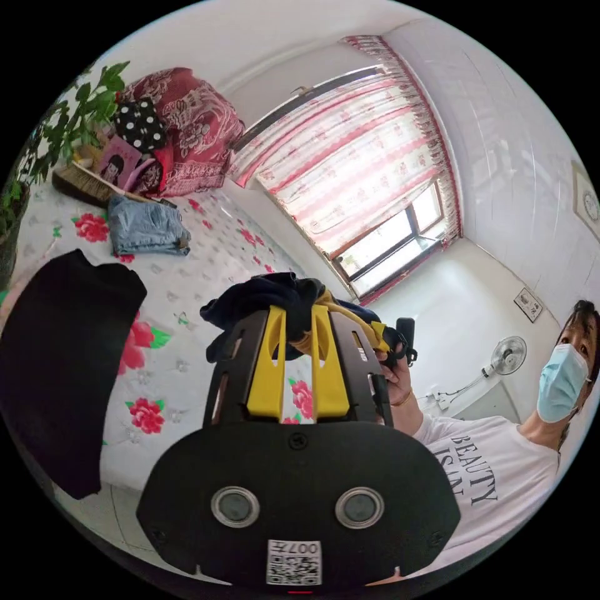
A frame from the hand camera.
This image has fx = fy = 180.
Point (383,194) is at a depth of 1.44 meters.
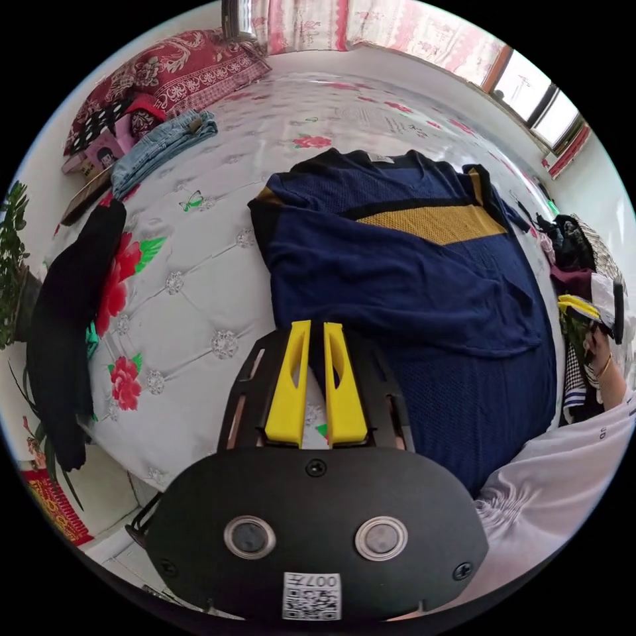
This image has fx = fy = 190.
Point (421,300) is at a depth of 0.23 meters.
